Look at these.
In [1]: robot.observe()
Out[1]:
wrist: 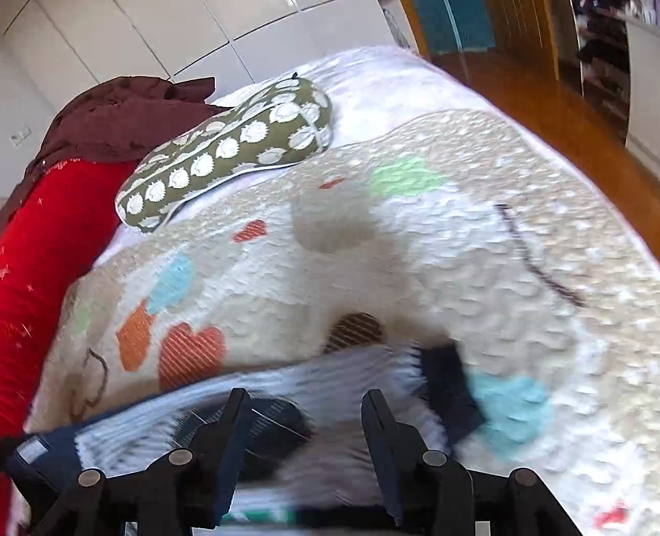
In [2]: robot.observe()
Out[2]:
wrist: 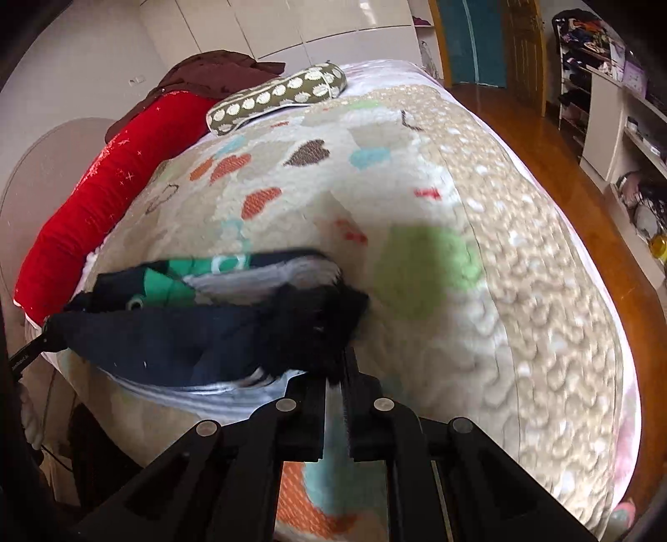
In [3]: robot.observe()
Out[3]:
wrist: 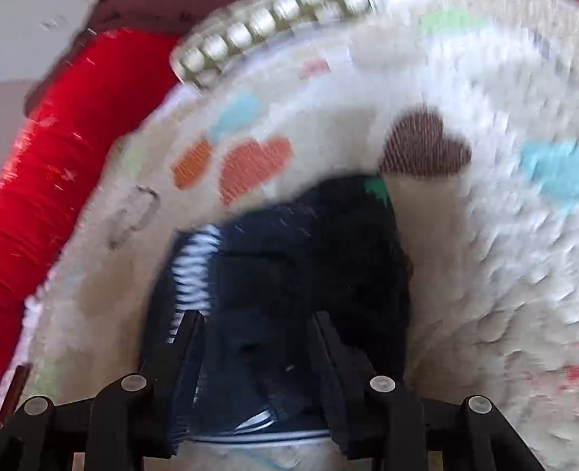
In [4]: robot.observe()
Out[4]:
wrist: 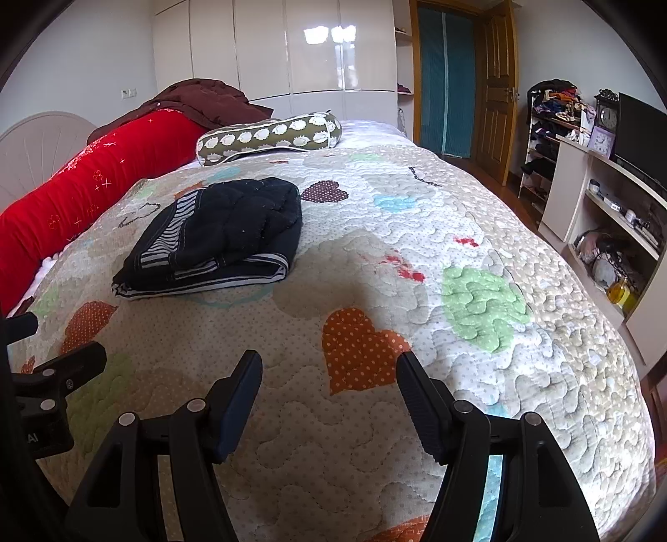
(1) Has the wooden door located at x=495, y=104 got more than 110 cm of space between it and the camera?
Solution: Yes.
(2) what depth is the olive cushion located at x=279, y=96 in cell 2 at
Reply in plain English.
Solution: From the lens, the olive cushion located at x=279, y=96 in cell 2 is about 50.9 cm away.
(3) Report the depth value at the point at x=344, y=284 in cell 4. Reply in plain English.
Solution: Measured from the camera, the point at x=344, y=284 in cell 4 is 19.1 cm away.
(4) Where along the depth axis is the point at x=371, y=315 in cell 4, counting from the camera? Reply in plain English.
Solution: The point at x=371, y=315 in cell 4 has a depth from the camera of 16.6 cm.
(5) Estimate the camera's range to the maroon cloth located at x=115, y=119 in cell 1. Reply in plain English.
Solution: From where the picture was taken, the maroon cloth located at x=115, y=119 in cell 1 is about 56.3 cm away.
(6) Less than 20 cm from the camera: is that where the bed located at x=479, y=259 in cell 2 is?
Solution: Yes.
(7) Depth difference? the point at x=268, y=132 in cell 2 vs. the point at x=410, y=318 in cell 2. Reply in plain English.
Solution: Depth-wise, the point at x=268, y=132 in cell 2 exceeds the point at x=410, y=318 in cell 2 by 29.2 cm.
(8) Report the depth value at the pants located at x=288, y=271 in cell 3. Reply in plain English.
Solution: Looking through the camera, the pants located at x=288, y=271 in cell 3 is about 16.4 cm away.
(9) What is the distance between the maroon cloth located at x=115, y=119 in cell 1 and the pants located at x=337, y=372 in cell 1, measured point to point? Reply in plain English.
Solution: Measured in 3D, the distance from the maroon cloth located at x=115, y=119 in cell 1 to the pants located at x=337, y=372 in cell 1 is 75.6 cm.
